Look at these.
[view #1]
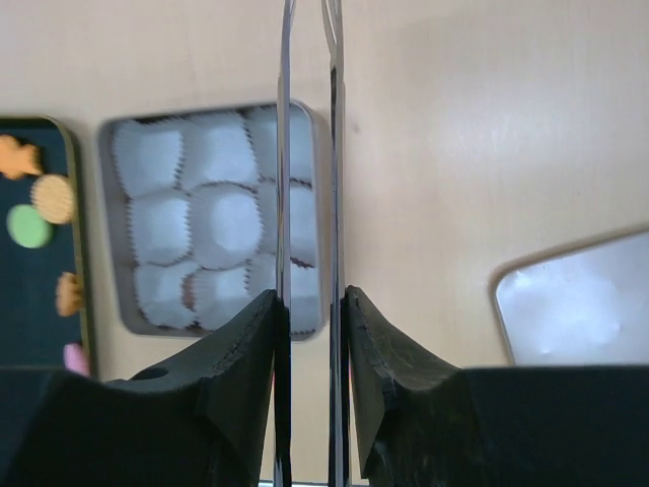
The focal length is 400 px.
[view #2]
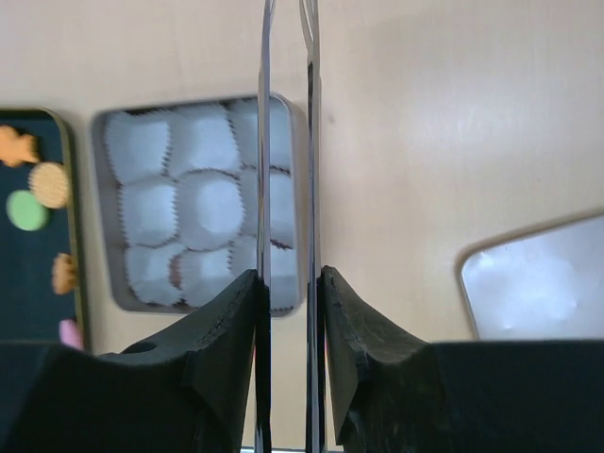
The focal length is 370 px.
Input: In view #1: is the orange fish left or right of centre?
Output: left
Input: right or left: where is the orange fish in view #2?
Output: left
